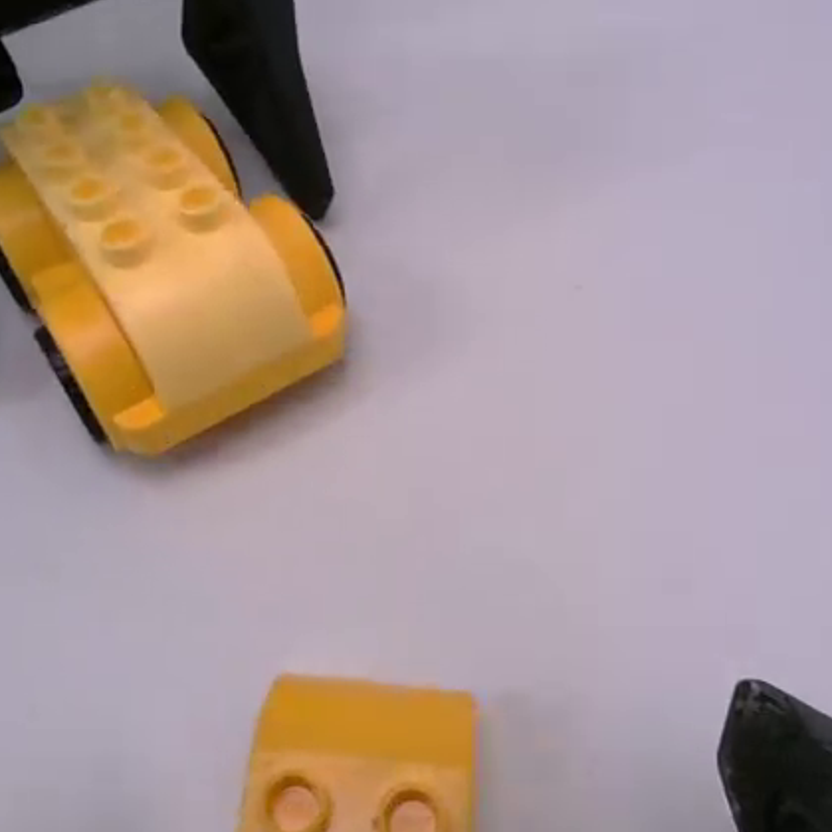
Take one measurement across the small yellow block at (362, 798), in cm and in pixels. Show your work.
True span: about 3.2 cm
Opposite edges: (244, 792), (473, 805)
Span in pixels = sqrt((473 - 244)^2 + (805 - 792)^2) = 229 px
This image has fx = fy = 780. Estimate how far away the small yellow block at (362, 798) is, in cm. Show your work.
Depth = focal length * true span / span in pixels = 780 * 3.2 / 229 = 10.9 cm
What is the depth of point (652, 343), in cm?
17.8
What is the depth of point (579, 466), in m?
0.161
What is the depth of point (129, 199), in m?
0.157
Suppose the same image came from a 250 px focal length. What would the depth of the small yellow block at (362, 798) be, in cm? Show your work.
Depth = focal length * true span / span in pixels = 250 * 3.2 / 229 = 3.5 cm
